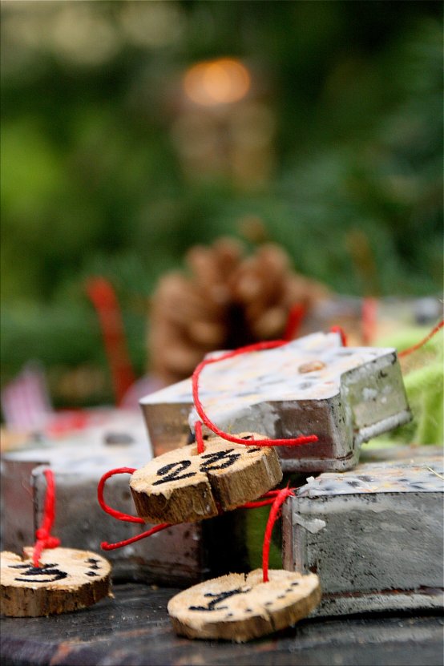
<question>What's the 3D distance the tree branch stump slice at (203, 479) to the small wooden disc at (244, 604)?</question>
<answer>Approximately 1.2in</answer>
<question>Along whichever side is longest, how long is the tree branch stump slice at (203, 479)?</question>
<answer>Approximately 1.4in</answer>
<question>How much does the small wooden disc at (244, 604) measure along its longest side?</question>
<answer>Approximately 1.4in</answer>
